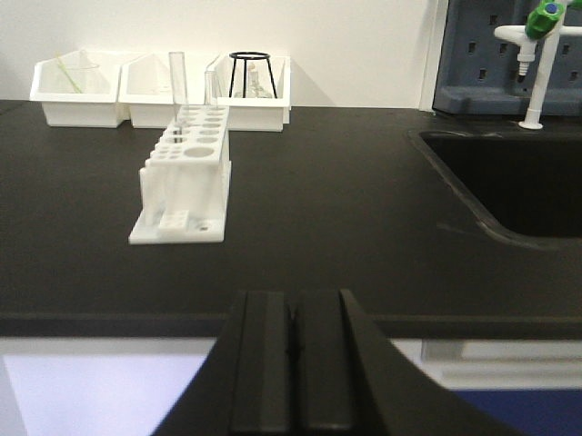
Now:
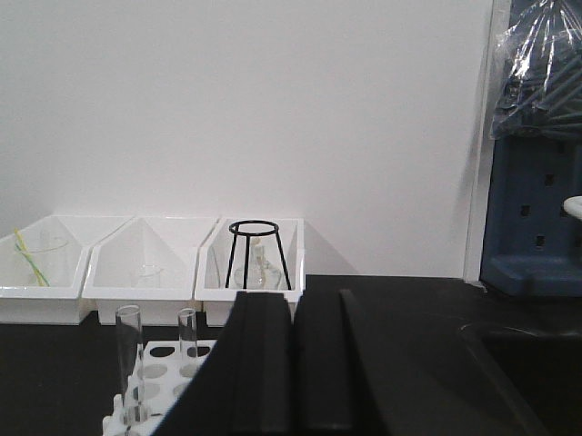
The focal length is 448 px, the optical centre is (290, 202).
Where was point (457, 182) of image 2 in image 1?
[419, 23]
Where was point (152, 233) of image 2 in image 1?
[163, 68]
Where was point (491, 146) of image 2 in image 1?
out of view
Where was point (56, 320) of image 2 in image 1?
[99, 122]
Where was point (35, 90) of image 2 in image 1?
out of view
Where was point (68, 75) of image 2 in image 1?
out of view
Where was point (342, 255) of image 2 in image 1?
[322, 89]
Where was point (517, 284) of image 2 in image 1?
[458, 104]
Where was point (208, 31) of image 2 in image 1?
out of view
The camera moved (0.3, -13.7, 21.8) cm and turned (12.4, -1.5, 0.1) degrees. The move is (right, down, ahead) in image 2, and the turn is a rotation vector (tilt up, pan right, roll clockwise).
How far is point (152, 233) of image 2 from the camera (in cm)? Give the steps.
Match in image 1: (163, 68)
Lens distortion: small
Corrected for the turn = (163, 68) rotated by (-12.4, 1.5, -0.1) degrees = (180, 169)
Disparity in y = 169 - 233 = -64 px
Pixels from centre = 169 - 202 = -33 px
Depth = (focal length × move down - pixels from centre × move ahead) / disparity = (448 × (-13.7) - (-33) × 21.8) / (-64) = (-6137.6 - (-719.4)) / (-64) = -5418.2 / (-64) = 84.7 cm
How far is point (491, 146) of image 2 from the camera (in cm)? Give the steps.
Match in image 1: out of view, so can't triangulate
Depth ≈ 81.0 cm
